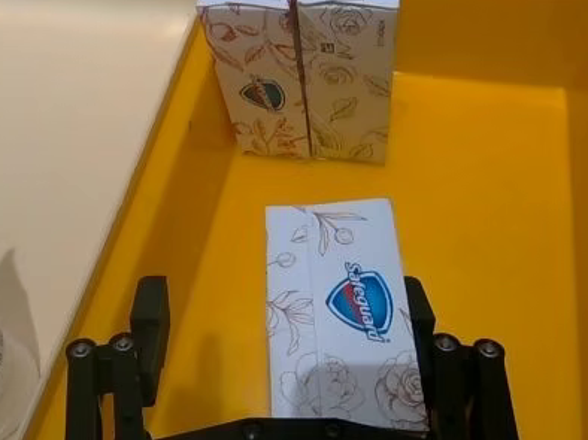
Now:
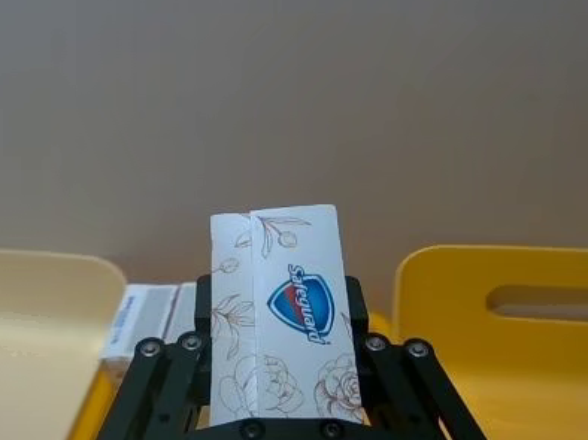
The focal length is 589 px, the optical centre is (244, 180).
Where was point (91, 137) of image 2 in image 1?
out of view
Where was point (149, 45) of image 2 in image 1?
out of view
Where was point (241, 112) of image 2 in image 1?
out of view
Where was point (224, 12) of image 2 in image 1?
out of view
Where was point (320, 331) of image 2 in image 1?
moved
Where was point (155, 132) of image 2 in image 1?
out of view
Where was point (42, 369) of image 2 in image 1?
[104, 58]
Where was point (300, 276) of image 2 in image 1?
moved
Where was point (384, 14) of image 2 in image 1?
out of view
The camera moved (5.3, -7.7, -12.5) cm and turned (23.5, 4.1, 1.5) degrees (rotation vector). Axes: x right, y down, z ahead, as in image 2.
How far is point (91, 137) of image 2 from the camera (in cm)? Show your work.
Match in image 1: out of view, so can't triangulate
Estimated depth ≈ 38.5 cm
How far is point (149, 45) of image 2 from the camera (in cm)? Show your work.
Match in image 1: out of view, so can't triangulate
Estimated depth ≈ 33.6 cm
